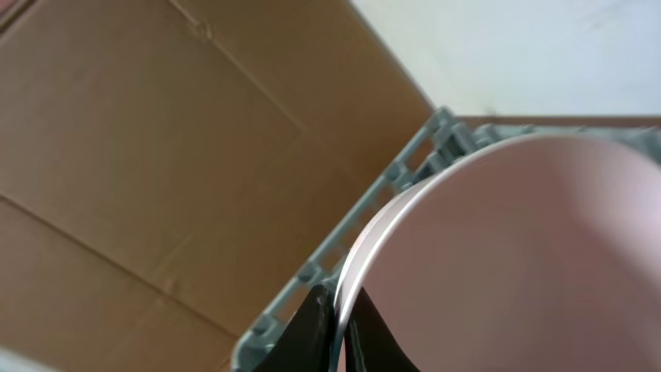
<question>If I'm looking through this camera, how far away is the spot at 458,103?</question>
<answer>~60.7 cm.</answer>
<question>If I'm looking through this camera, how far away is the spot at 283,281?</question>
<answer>~65.0 cm.</answer>
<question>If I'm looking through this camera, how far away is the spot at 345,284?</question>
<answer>~8.7 cm.</answer>
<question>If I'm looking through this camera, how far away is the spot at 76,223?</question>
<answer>~51.5 cm.</answer>
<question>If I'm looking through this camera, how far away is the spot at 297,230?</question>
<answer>~63.7 cm.</answer>
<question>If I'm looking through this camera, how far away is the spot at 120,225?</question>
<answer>~53.5 cm.</answer>
